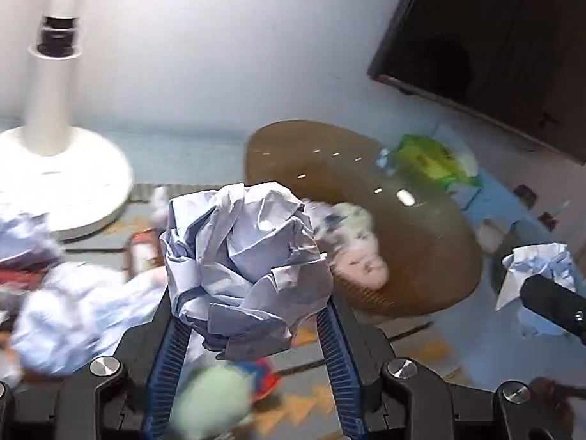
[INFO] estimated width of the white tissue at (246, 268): 4.0 centimeters.
